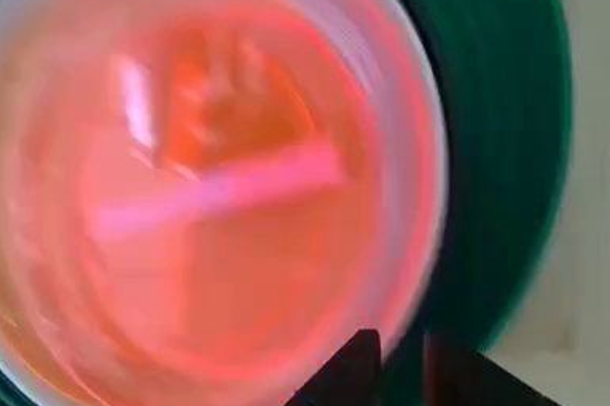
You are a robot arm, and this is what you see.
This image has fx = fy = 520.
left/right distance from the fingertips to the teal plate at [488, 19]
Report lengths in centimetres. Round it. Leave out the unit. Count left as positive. -3
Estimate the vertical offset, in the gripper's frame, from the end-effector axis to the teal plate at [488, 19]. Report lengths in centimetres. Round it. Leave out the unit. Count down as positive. -7
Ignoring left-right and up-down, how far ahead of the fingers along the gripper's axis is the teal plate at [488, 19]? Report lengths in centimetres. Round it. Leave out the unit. 9
